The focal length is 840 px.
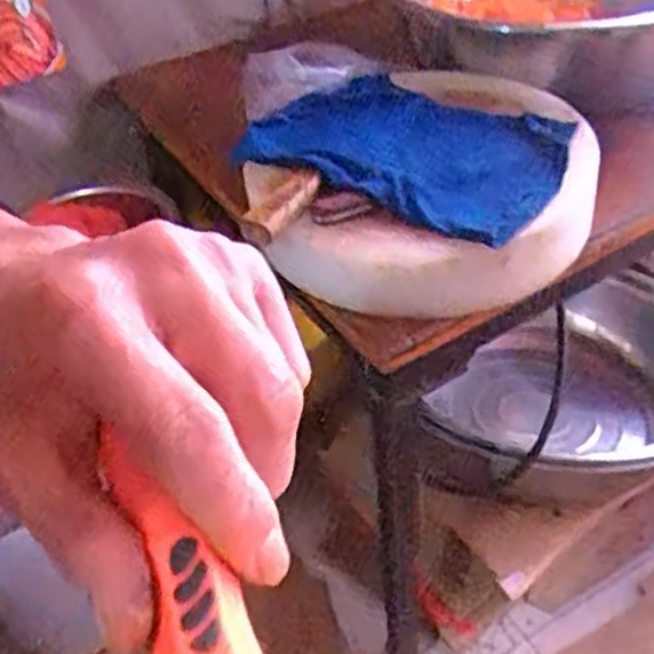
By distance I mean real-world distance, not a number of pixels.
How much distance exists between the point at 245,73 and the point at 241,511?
1169mm

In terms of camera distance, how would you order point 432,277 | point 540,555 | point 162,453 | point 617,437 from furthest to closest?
point 617,437, point 540,555, point 432,277, point 162,453

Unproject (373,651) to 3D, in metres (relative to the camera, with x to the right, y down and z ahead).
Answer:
(0.073, 0.510, 1.356)

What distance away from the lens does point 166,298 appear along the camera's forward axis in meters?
0.221

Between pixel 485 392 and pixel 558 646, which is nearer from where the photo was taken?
pixel 558 646

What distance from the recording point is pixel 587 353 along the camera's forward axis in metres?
1.654

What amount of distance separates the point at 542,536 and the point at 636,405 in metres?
0.460

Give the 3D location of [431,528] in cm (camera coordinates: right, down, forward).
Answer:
(16.7, 32.1, 136.3)

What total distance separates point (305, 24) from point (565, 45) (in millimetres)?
516

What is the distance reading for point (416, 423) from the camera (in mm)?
1309

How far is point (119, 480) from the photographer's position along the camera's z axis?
21.2cm

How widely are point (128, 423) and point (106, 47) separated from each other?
52.88 inches

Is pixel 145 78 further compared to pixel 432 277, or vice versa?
pixel 145 78

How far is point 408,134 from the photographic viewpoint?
39.02 inches

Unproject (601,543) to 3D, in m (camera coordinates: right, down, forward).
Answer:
(0.462, 0.362, 1.437)

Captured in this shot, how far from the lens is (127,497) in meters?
0.212

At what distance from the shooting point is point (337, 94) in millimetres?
1083

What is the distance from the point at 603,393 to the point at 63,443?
62.39 inches

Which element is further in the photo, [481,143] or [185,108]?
[185,108]

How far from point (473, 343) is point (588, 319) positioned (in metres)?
0.728

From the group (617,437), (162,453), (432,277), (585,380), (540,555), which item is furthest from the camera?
(585,380)

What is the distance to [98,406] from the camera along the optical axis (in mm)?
208

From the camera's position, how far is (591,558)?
4.624 feet
